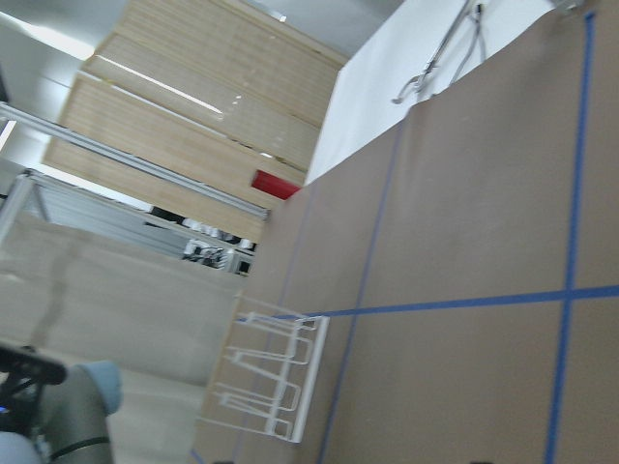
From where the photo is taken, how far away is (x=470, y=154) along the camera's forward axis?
72.5 centimetres

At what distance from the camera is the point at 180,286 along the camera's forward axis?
6.136ft

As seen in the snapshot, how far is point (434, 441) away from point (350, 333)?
33.1 cm

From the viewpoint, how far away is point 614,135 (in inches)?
18.82

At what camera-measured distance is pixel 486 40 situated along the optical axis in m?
0.954

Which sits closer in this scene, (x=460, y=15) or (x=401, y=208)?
(x=401, y=208)

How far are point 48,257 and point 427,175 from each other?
154.7 centimetres

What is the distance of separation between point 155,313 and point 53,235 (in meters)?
0.503

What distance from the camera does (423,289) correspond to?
71.7 centimetres

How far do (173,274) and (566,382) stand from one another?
165.2cm

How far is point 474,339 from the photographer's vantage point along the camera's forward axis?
571mm

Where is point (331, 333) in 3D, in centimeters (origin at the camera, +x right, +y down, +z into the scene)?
(4.7, 22.5, 97.8)

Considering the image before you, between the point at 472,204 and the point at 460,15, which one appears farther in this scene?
the point at 460,15

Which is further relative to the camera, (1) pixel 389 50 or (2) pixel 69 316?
(2) pixel 69 316

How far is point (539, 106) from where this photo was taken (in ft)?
1.997

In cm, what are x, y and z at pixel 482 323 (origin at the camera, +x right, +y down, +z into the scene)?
(21.9, 11.8, 56.8)

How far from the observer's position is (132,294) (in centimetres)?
179.6

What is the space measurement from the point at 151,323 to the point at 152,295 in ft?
0.369

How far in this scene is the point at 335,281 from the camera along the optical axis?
3.459ft

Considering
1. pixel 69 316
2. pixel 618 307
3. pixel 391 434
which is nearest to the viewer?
pixel 618 307

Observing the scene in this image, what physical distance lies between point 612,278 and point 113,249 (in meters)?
1.762

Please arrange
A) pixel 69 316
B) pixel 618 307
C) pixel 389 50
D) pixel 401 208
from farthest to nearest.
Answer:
pixel 69 316, pixel 389 50, pixel 401 208, pixel 618 307

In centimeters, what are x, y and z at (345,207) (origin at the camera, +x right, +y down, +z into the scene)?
(9.3, -5.9, 114.6)
